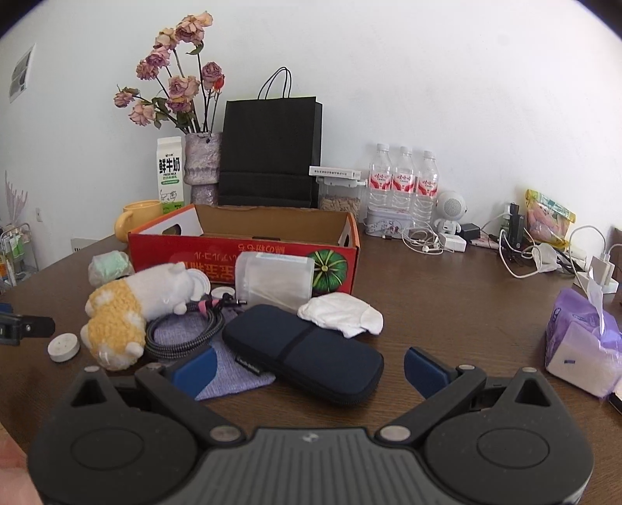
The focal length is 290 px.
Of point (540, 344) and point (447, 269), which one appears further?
point (447, 269)

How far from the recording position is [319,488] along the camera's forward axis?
41mm

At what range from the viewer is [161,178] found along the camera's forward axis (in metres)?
0.674

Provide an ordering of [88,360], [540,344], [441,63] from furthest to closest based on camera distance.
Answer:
[441,63] > [540,344] > [88,360]

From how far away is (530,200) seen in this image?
633 millimetres

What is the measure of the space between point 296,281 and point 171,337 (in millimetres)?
141

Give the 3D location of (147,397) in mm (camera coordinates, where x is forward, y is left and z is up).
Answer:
(73, 50, -36)

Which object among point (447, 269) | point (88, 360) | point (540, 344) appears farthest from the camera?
point (447, 269)

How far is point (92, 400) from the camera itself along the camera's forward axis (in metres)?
0.064

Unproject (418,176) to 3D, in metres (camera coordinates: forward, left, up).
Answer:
(0.687, -0.278, 0.273)

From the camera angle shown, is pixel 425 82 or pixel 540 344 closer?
pixel 540 344

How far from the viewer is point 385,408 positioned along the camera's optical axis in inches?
8.36

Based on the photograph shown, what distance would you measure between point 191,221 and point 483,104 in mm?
815

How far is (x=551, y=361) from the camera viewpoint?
0.227 metres

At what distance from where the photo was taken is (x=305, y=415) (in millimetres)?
203

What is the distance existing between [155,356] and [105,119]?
114.9cm

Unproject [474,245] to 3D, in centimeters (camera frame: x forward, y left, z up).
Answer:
(68.9, -43.9, 9.5)

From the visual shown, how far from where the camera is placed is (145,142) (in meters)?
0.820

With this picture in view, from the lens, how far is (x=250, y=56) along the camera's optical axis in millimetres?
655

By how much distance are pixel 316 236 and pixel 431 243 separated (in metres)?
0.283

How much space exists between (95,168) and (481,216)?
1.441 metres

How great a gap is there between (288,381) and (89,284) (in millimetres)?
362

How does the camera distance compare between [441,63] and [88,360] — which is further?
[441,63]
